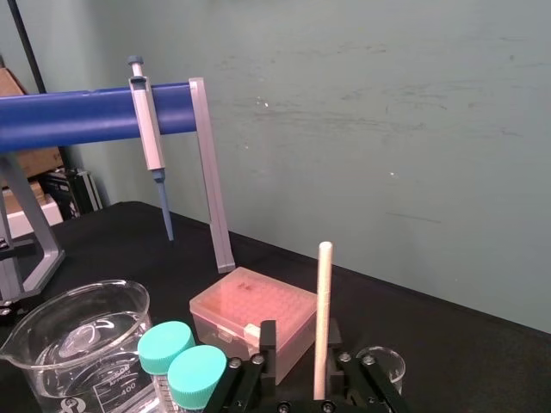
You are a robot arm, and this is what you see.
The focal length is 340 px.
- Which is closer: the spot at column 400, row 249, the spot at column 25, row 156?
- the spot at column 400, row 249
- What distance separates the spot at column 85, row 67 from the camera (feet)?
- ~4.3 ft
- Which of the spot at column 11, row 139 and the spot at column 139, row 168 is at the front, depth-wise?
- the spot at column 11, row 139
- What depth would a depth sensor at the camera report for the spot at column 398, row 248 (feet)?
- ~2.4 ft
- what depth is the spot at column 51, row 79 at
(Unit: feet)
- ~5.1 ft
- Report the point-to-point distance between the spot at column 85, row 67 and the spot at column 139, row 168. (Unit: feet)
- ~1.4 ft
